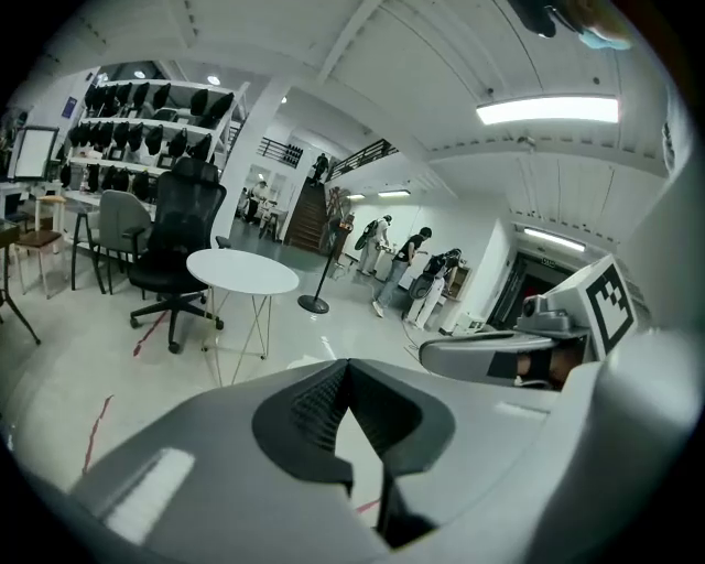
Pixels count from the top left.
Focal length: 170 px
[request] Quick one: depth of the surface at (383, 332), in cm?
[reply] About 214.2cm.
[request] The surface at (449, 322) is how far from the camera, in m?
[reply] 2.824m.
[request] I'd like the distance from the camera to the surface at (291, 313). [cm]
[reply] Close to 170.0cm.
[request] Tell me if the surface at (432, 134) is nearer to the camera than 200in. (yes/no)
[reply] Yes
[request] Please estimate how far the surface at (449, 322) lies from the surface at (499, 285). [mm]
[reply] ~2530mm
